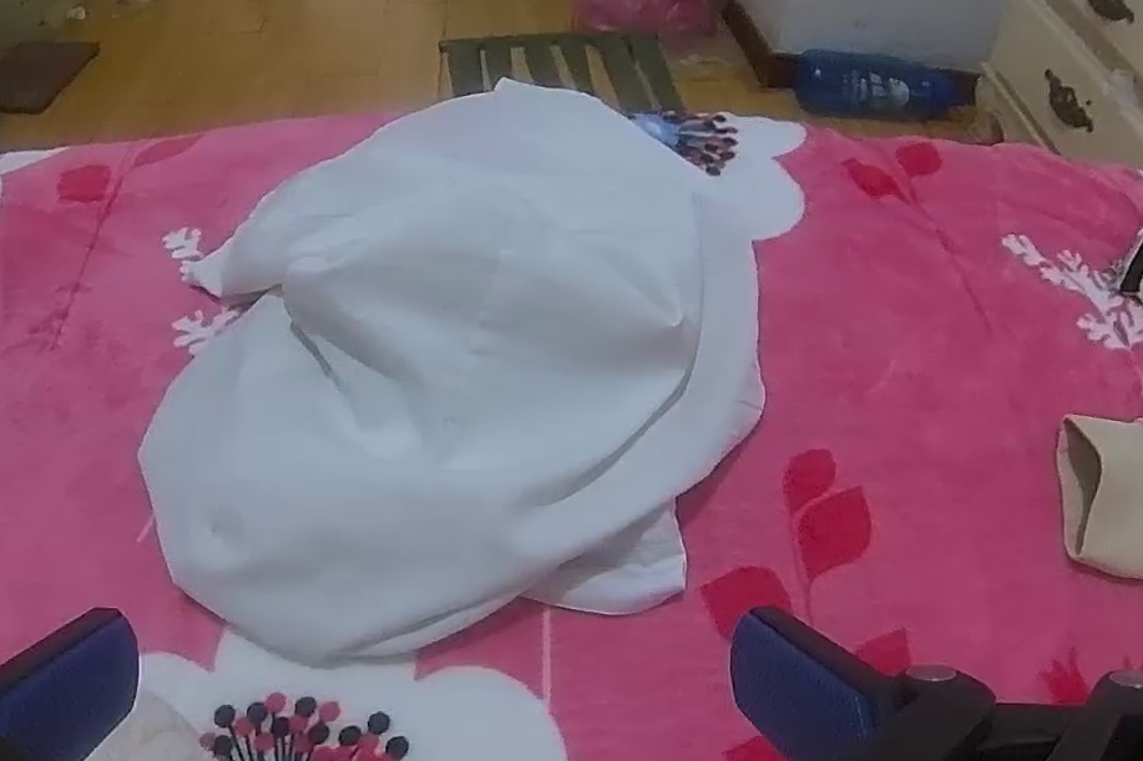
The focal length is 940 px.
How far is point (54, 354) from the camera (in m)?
0.535
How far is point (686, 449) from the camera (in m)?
0.438
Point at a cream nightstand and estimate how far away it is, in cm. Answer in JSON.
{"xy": [1107, 66], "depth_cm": 95.3}
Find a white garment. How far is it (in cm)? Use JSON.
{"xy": [478, 380], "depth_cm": 42.9}
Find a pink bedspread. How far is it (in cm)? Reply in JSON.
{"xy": [941, 313], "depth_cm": 53.1}
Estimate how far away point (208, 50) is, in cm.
170.4
